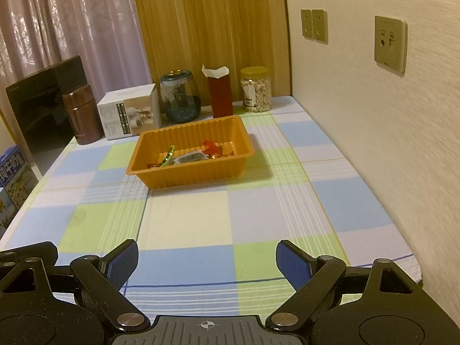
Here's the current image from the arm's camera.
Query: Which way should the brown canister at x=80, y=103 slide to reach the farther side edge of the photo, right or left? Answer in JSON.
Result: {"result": "right"}
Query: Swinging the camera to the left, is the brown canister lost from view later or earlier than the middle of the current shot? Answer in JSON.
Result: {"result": "later"}
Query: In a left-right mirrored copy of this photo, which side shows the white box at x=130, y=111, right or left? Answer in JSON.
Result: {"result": "right"}
